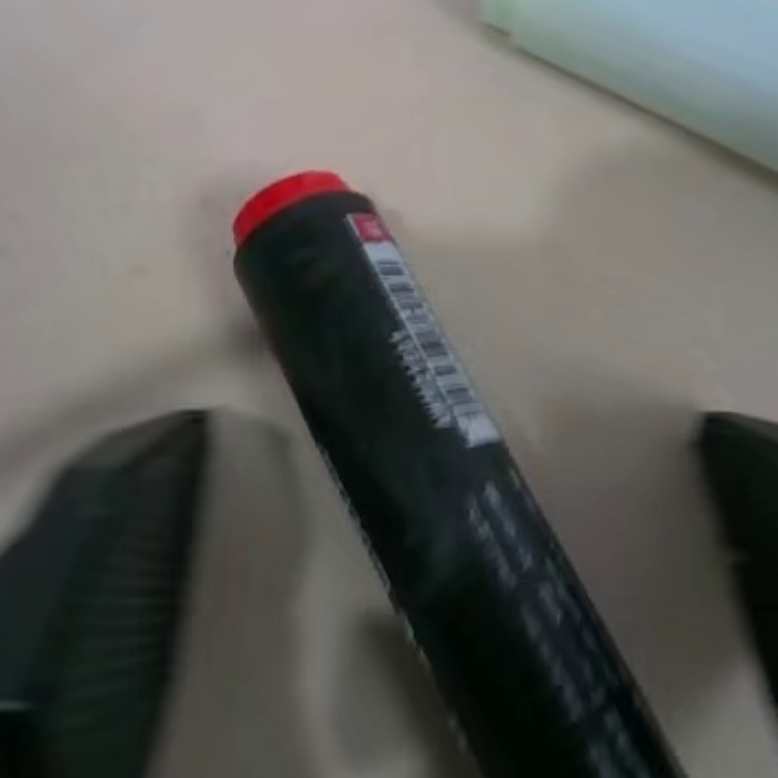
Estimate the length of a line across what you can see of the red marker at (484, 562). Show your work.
Actual size ≈ 1.7 cm
Endpoints: (398, 610), (549, 528)
Apparent size = √((549 - 398)² + (610 - 528)²) = 172 px
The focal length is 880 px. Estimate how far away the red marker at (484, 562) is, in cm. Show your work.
Distance = focal length · actual size / apparent size = 880 · 1.7 / 172 = 8.7 cm
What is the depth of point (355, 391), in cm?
9.2
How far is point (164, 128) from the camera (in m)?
0.122
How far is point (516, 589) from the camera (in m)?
0.082
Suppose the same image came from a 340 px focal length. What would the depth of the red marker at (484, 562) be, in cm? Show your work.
Distance = focal length · actual size / apparent size = 340 · 1.7 / 172 = 3.4 cm
